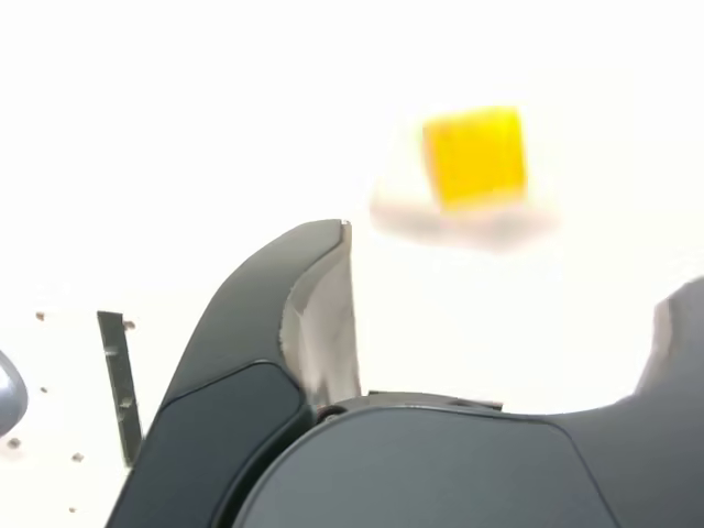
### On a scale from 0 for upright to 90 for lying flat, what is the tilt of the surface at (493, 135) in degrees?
about 79 deg

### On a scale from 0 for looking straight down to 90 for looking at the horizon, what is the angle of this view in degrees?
about 24 deg

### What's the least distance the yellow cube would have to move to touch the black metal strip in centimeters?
about 22.6 cm

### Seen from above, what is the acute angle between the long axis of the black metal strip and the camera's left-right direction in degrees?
about 85 deg

